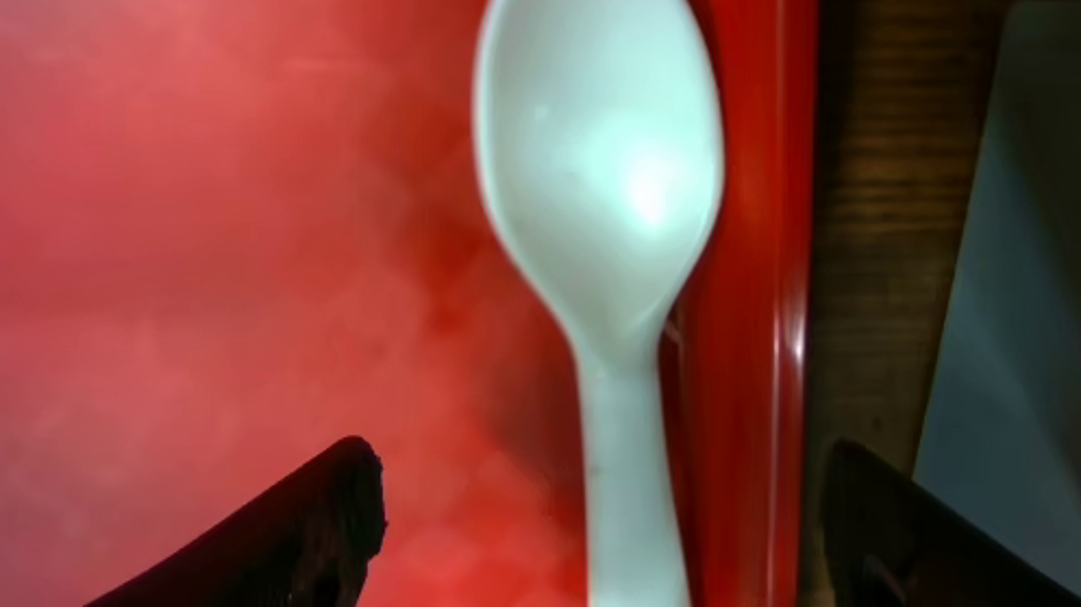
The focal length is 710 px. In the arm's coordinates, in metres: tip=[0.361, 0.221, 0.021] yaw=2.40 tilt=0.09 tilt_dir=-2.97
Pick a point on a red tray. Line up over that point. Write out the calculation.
Red tray: at (172, 151)
Going straight down, the gripper lands at: (592, 414)
Offset right in the picture ≈ -0.061 m
Offset up in the picture ≈ 0.039 m
Picture right, in the arm's axes = (cos(yaw), sin(yaw)) = (cos(2.40), sin(2.40)) = (-0.737, 0.675)
Picture up, in the arm's axes = (-sin(yaw), cos(yaw)) = (-0.675, -0.737)
Move = offset right × picture right + offset up × picture up = -0.061 × (-0.737, 0.675) + 0.039 × (-0.675, -0.737) = (0.019, -0.070) m
Target = tip + move = (0.361, 0.221) + (0.019, -0.070) = (0.380, 0.151) m
Length of the move = √(0.019² + (-0.070)²) = 0.073 m
Lined up to begin with (within 0.02 m)? 0.073 ≥ 0.02, so no
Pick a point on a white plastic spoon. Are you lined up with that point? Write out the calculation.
White plastic spoon: at (605, 194)
Going straight down, the gripper lands at: (592, 414)
Offset right in the picture ≈ 0.002 m
Offset up in the picture ≈ 0.035 m
Picture right, in the arm's axes = (cos(yaw), sin(yaw)) = (cos(2.40), sin(2.40)) = (-0.737, 0.675)
Picture up, in the arm's axes = (-sin(yaw), cos(yaw)) = (-0.675, -0.737)
Move = offset right × picture right + offset up × picture up = 0.002 × (-0.737, 0.675) + 0.035 × (-0.675, -0.737) = (-0.025, -0.024) m
Target = tip + move = (0.361, 0.221) + (-0.025, -0.024) = (0.336, 0.197) m
Length of the move = √((-0.025)² + (-0.024)²) = 0.035 m
Lined up (within 0.02 m)? 0.035 ≥ 0.02, so no
